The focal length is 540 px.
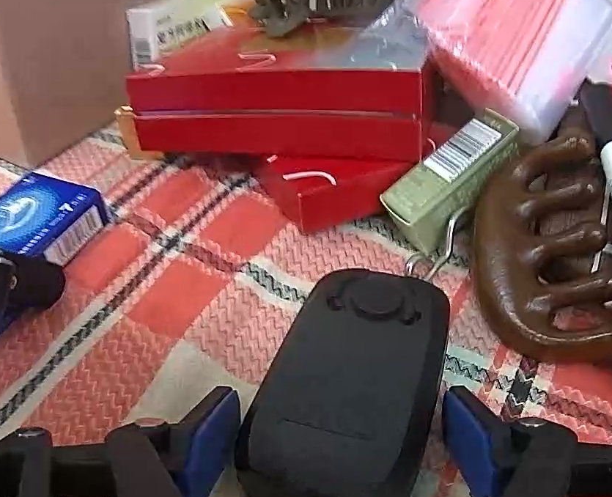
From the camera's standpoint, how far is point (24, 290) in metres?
0.175

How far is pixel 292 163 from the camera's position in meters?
0.231

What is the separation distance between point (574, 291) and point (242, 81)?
0.154 m

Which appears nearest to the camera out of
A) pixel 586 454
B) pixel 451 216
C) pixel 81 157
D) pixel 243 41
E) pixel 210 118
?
pixel 586 454

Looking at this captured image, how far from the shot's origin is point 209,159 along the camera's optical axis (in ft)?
0.921

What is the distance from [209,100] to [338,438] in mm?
165

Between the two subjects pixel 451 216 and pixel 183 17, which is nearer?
pixel 451 216

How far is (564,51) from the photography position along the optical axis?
217 millimetres

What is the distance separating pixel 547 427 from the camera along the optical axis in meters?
0.089

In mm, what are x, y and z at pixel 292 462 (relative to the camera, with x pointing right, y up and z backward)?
(-3, -48, -116)

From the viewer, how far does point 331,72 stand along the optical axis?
0.209 meters

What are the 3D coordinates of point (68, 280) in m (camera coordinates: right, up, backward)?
(-0.101, -0.013, -0.217)

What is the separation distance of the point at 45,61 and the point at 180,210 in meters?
0.122

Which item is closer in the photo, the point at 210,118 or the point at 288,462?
the point at 288,462

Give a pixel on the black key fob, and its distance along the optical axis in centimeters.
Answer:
(349,399), 12.7 centimeters

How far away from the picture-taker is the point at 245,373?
17.8cm

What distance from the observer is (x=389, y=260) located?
21.5 centimetres

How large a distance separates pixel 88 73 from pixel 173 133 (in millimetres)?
93
